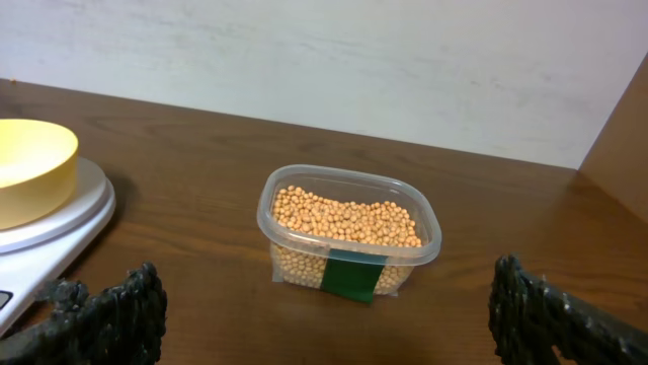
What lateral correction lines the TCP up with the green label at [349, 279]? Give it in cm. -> 2.4 cm right
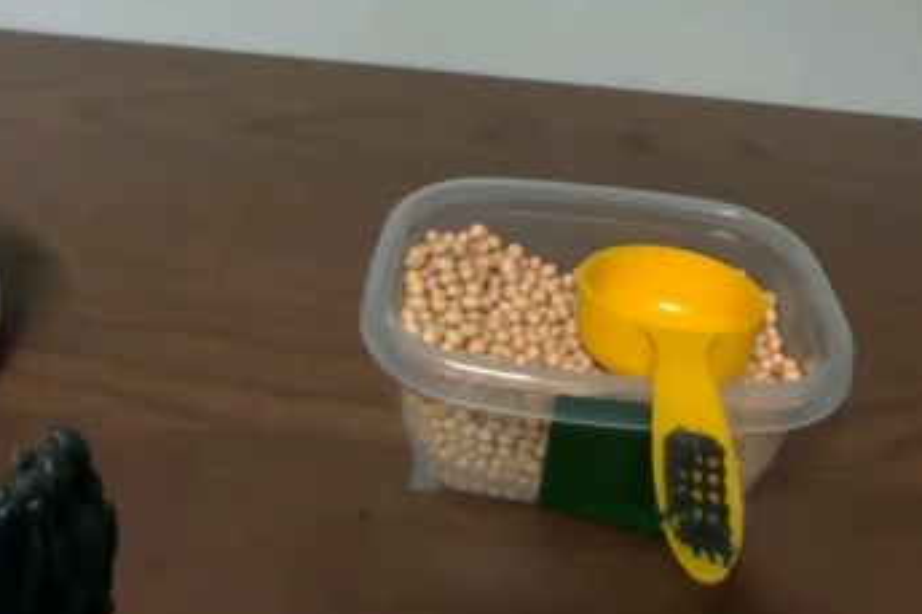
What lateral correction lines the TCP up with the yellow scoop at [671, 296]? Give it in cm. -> 5.3 cm right
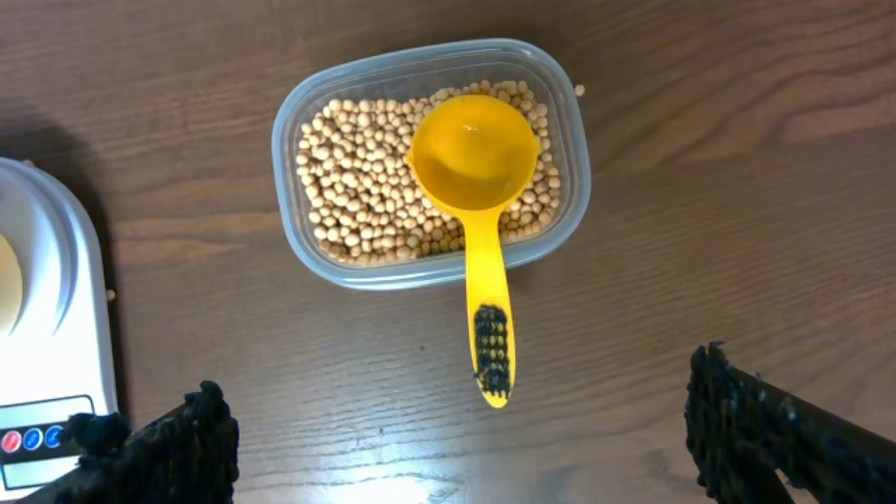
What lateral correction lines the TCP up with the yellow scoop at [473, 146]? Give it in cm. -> 1.6 cm right
